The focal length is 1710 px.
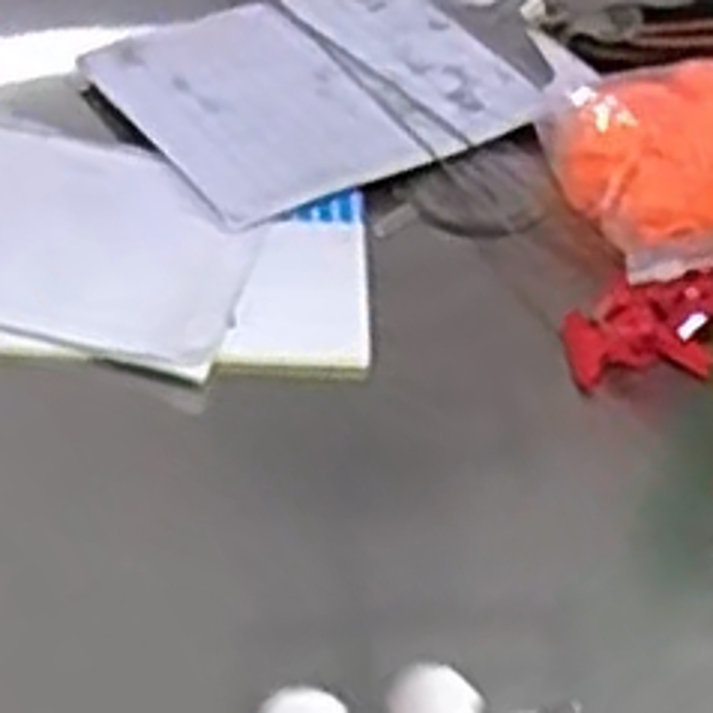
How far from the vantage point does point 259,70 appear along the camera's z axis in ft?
2.719

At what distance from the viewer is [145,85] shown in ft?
2.691

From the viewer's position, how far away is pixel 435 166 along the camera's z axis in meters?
0.796

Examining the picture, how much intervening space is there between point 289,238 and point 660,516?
0.203 meters

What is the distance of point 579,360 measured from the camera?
71.8cm

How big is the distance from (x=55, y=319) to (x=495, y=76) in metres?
0.269

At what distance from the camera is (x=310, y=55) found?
0.833m

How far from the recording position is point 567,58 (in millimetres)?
856

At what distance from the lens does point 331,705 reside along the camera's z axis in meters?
0.420

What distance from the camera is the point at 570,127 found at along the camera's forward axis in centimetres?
79.0

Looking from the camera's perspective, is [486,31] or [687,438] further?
[486,31]

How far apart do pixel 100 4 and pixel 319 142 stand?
168mm

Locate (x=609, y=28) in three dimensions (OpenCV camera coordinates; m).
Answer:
(0.125, -0.162, 0.887)

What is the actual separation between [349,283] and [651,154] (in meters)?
0.142

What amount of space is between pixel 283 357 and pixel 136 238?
3.22 inches

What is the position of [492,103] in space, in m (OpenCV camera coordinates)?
(0.064, -0.119, 0.832)

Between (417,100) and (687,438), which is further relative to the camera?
(417,100)

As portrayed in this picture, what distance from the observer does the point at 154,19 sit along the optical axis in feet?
2.888

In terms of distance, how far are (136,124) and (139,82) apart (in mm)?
33

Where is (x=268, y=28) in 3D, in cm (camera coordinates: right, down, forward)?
(-4.4, -15.9, 85.4)
